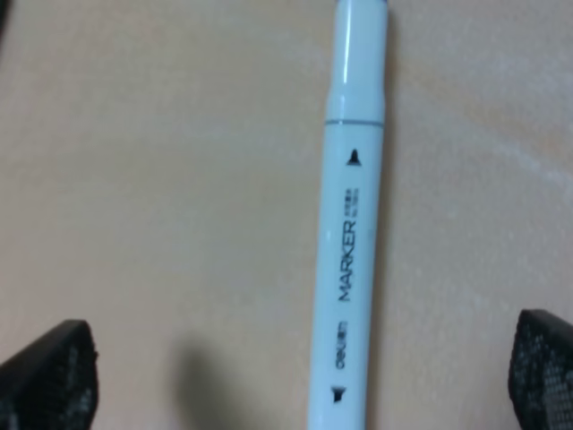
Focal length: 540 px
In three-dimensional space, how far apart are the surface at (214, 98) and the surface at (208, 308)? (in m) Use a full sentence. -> The distance separating the surface at (214, 98) and the surface at (208, 308) is roughly 0.058 m.
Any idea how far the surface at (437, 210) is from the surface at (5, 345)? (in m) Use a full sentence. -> The actual distance between the surface at (437, 210) and the surface at (5, 345) is close to 0.125 m.
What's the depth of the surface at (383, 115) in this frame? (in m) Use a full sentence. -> The estimated depth of the surface at (383, 115) from the camera is 0.141 m.
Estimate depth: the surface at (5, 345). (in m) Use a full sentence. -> The depth at the surface at (5, 345) is 0.153 m.
